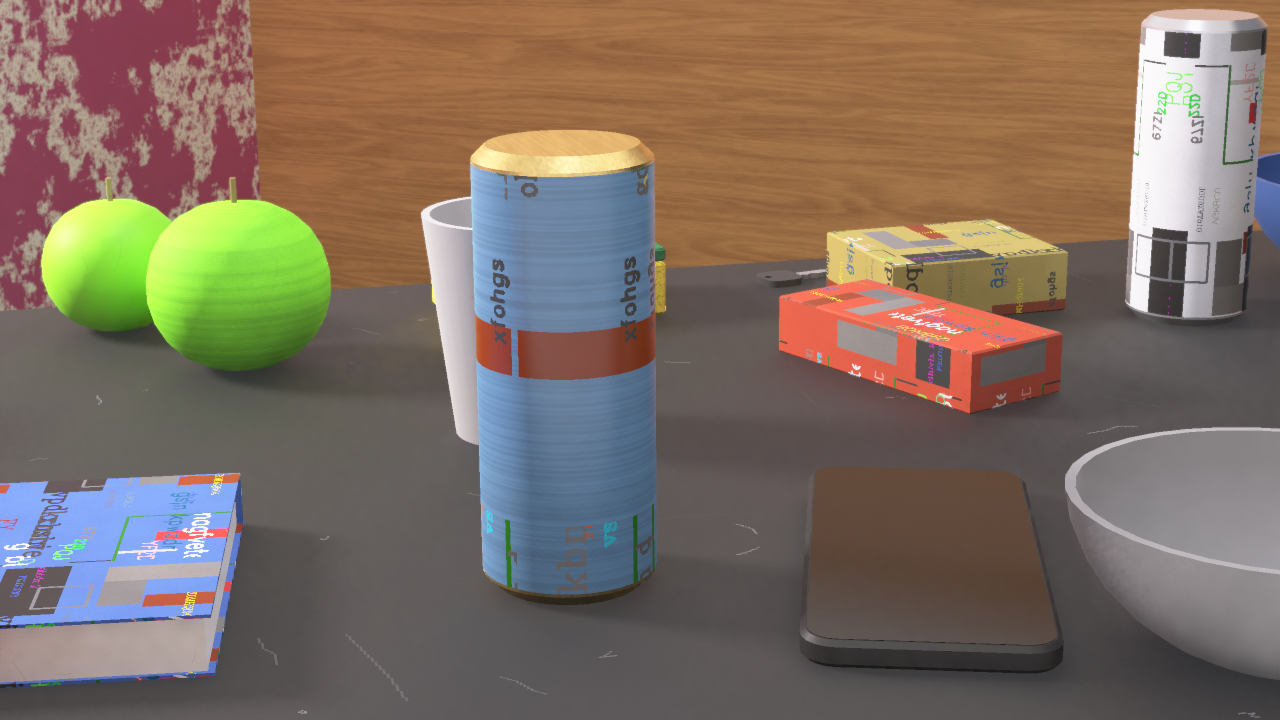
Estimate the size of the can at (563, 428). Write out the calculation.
Real span ~ 13.9 cm
Edge pixels: (562, 130), (565, 604)
Span in the image = sqrt((565 - 562)**2 + (604 - 130)**2) = 474 px
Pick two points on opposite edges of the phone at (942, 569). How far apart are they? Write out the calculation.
Real span ~ 7.2 cm
Edge pixels: (804, 565), (1047, 573)
Span in the image = sqrt((1047 - 804)**2 + (573 - 565)**2) = 243 px
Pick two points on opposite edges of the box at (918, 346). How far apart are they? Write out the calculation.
Real span ~ 12.4 cm
Edge pixels: (779, 308), (1059, 385)
Span in the image = sqrt((1059 - 779)**2 + (385 - 308)**2) = 290 px
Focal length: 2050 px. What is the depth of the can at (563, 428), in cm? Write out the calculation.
Depth = focal length * real span / span in the image = 2050 * 13.9 / 474 = 60.1 cm
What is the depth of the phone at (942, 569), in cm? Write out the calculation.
Depth = focal length * real span / span in the image = 2050 * 7.2 / 243 = 60.7 cm
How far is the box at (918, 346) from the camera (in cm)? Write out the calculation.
Depth = focal length * real span / span in the image = 2050 * 12.4 / 290 = 87.7 cm
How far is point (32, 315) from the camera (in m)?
0.939
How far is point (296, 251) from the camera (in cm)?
82.5
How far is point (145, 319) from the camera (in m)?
0.898
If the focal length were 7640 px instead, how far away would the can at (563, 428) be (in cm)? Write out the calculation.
Depth = focal length * real span / span in the image = 7640 * 13.9 / 474 = 224.0 cm
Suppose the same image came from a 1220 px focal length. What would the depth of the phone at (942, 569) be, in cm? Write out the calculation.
Depth = focal length * real span / span in the image = 1220 * 7.2 / 243 = 36.1 cm
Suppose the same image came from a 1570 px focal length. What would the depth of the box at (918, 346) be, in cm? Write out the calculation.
Depth = focal length * real span / span in the image = 1570 * 12.4 / 290 = 67.1 cm
